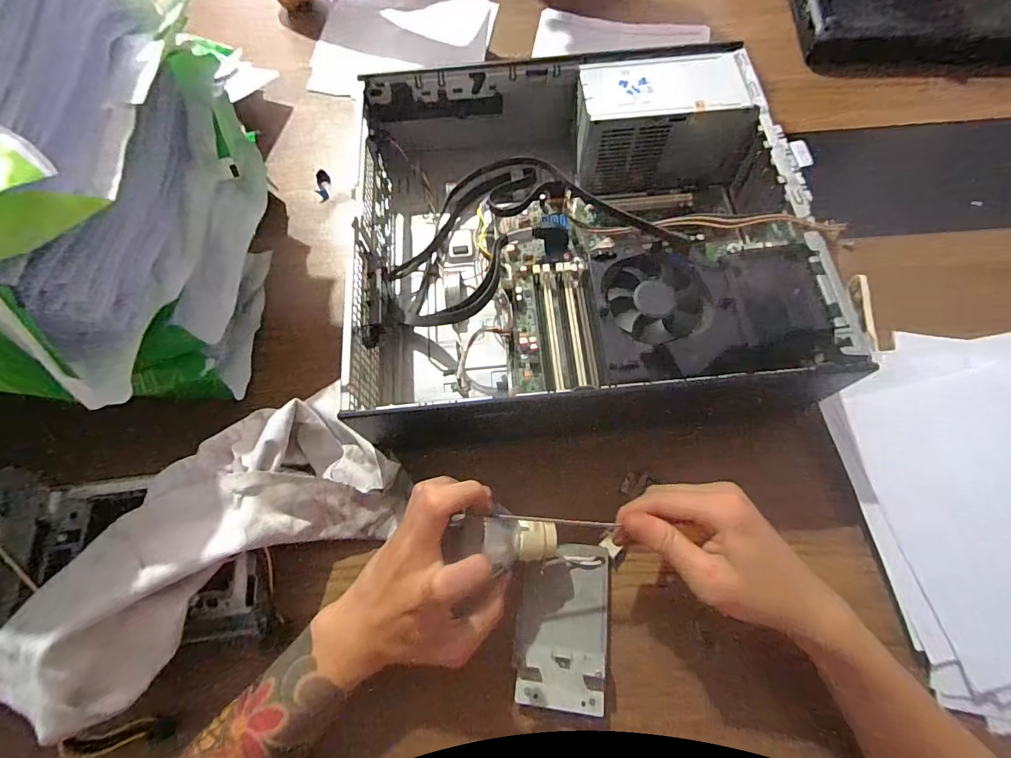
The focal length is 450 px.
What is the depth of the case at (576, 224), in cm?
40.8
